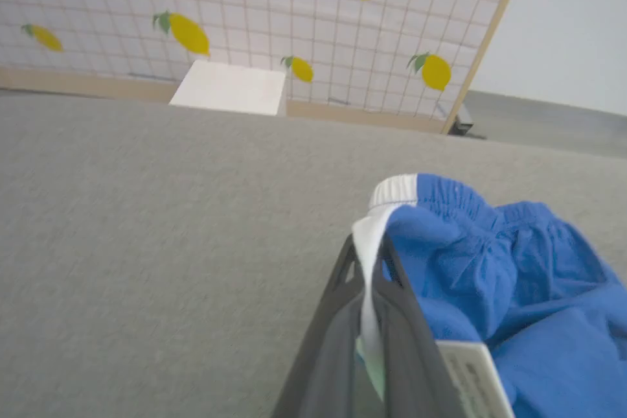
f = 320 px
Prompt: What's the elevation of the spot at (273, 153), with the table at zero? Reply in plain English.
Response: The spot at (273, 153) is 0.0 inches above the table.

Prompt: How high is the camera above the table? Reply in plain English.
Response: The camera is 8.1 inches above the table.

